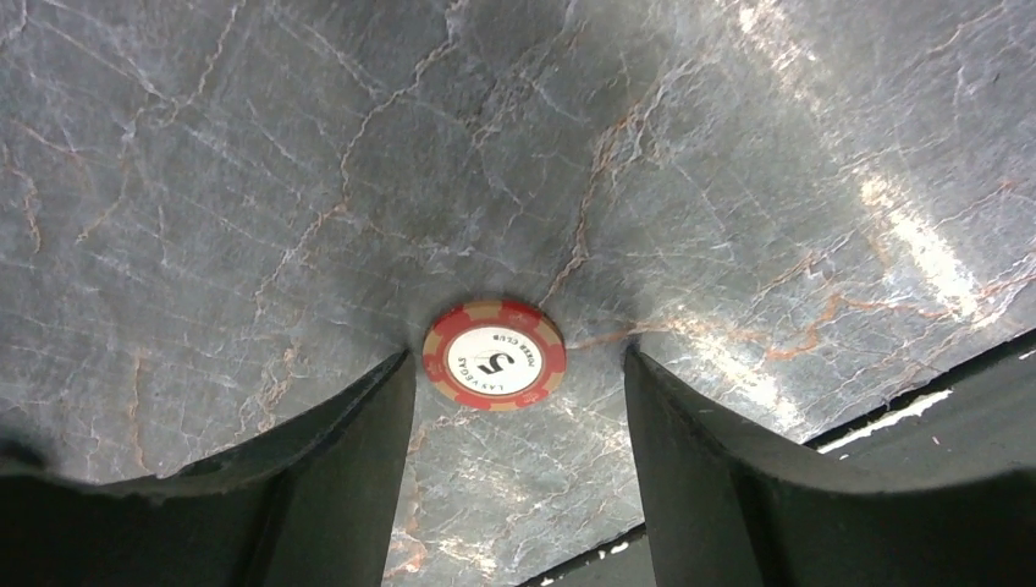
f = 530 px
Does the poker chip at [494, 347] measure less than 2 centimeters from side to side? no
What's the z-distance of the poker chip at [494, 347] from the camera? Somewhere near 143 millimeters.
